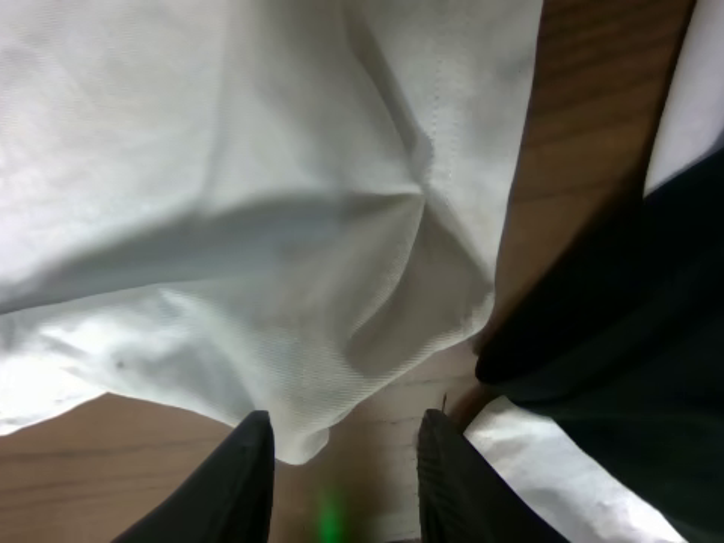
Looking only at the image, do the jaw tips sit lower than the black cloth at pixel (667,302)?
yes

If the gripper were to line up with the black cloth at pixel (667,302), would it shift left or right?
right

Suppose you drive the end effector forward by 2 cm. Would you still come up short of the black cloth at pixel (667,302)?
yes

